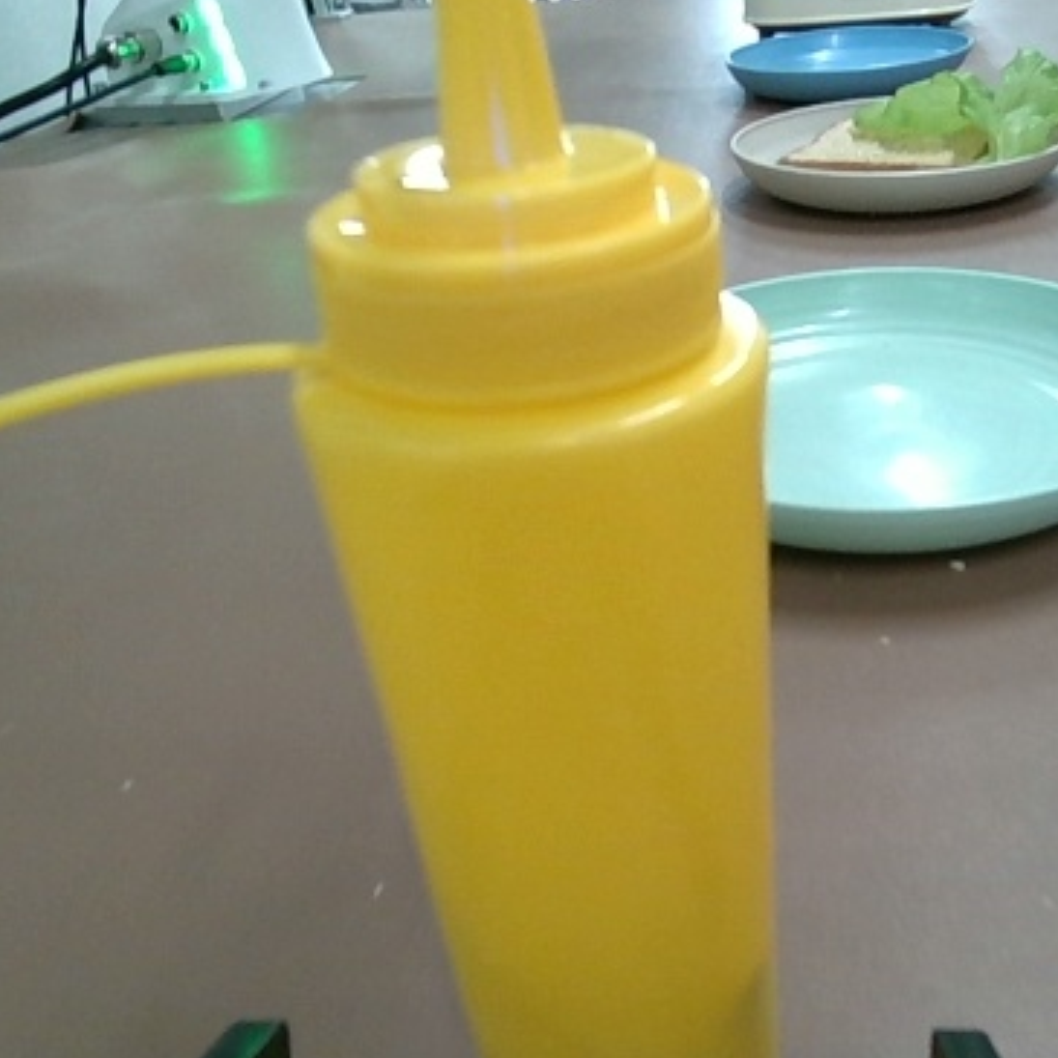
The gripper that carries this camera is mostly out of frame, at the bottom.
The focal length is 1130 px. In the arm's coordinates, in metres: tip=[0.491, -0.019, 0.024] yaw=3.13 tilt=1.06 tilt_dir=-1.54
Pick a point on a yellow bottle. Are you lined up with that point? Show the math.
Yellow bottle: at (529, 401)
Spot straight below the gripper: (619, 1053)
Offset right in the picture: about 0.006 m (measured parallel to the ground, though from here the point appears left of the landing spot)
Offset up in the picture: about -0.006 m (measured parallel to the ground, though from here the point appears above the landing spot)
Picture right, in the arm's axes = (cos(yaw), sin(yaw)) = (cos(3.13), sin(3.13)) = (-1.000, 0.012)
Picture up, in the arm's axes = (-sin(yaw), cos(yaw)) = (-0.012, -1.000)
Move = offset right * picture right + offset up * picture up = 0.006 * (-1.000, 0.012) + (-0.006) * (-0.012, -1.000) = (-0.006, 0.006) m
Target = tip + move = (0.491, -0.019) + (-0.006, 0.006) = (0.485, -0.013) m
Length of the move = sqrt((-0.006)^2 + 0.006^2) = 0.008 m
Lined up (within 0.02 m)? 0.008 < 0.02, so yes
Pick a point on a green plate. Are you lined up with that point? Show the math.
Green plate: at (955, 410)
Spot straight below the gripper: (619, 1053)
Offset right in the picture: about 0.104 m
Offset up in the picture: about 0.264 m
Picture right, in the arm's axes = (cos(yaw), sin(yaw)) = (cos(3.13), sin(3.13)) = (-1.000, 0.012)
Picture up, in the arm's axes = (-sin(yaw), cos(yaw)) = (-0.012, -1.000)
Move = offset right * picture right + offset up * picture up = 0.104 * (-1.000, 0.012) + 0.264 * (-0.012, -1.000) = (-0.107, -0.263) m
Target = tip + move = (0.491, -0.019) + (-0.107, -0.263) = (0.384, -0.282) m
Length of the move = sqrt((-0.107)^2 + (-0.263)^2) = 0.284 m
Lined up (within 0.02 m)? 0.284 >= 0.02, so no
